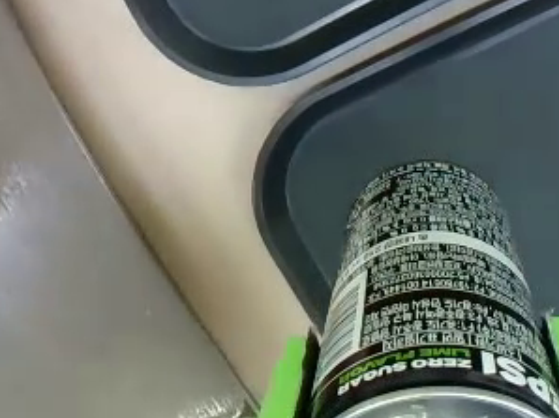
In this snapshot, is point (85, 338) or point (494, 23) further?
point (85, 338)

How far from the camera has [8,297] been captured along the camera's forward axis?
0.385 meters

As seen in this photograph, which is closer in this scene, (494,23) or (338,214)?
(494,23)

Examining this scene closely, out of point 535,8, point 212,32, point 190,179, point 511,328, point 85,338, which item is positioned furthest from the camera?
point 85,338

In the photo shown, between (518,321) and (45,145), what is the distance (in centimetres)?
27.8

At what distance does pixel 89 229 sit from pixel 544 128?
0.236 metres

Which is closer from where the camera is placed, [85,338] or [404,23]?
[404,23]

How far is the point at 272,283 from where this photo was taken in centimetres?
34.9

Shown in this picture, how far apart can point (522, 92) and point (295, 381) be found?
0.206 meters

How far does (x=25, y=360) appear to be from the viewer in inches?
15.88

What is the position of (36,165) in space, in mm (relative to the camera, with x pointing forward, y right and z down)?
(346, -129, -21)

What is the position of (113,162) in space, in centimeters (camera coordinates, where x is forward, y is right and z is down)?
(33.9, -8.5, -2.3)

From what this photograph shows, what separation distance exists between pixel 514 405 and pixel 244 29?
0.766 feet

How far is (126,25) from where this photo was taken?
31.0 centimetres

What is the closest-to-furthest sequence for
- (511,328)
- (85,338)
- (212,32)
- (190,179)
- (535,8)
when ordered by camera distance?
(511,328), (535,8), (212,32), (190,179), (85,338)

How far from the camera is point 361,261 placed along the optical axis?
6.09 inches

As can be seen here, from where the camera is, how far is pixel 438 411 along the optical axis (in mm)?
105

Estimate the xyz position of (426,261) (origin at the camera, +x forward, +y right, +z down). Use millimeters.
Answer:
(141, 31, 11)

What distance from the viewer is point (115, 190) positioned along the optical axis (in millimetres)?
343

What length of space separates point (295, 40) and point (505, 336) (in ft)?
0.679

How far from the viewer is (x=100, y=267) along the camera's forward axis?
1.188 feet

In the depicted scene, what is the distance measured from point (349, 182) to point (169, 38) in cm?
10.7

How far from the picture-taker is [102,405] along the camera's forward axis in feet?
1.326
